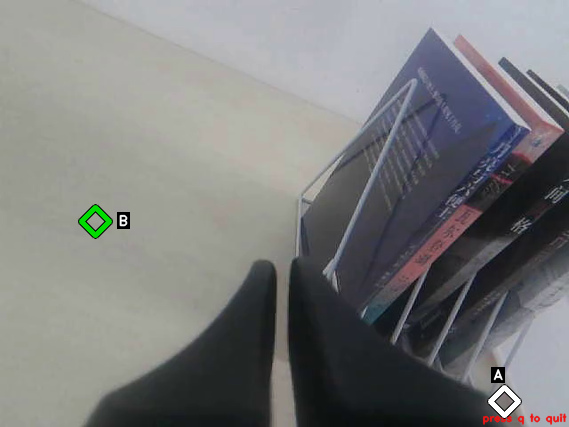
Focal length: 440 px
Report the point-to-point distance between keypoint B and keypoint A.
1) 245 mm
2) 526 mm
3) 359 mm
3) 359 mm
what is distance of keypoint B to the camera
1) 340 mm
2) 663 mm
1) 340 mm
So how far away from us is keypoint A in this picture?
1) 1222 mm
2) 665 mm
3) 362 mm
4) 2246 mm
3) 362 mm
